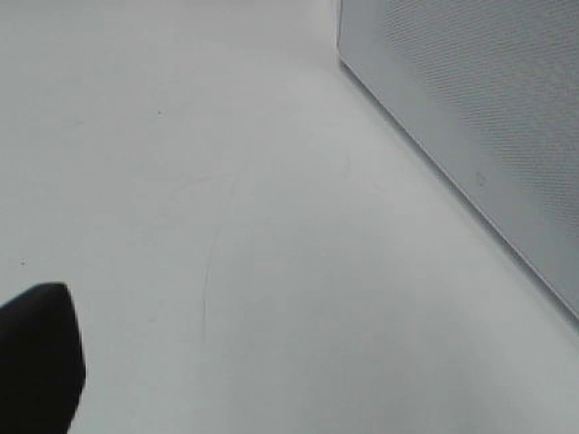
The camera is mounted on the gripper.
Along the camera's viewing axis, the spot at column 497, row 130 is 386 mm out.
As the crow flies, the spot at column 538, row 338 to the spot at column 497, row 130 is 126 mm.
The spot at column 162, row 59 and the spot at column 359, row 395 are 317 mm apart.
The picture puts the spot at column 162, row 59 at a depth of 541 mm.
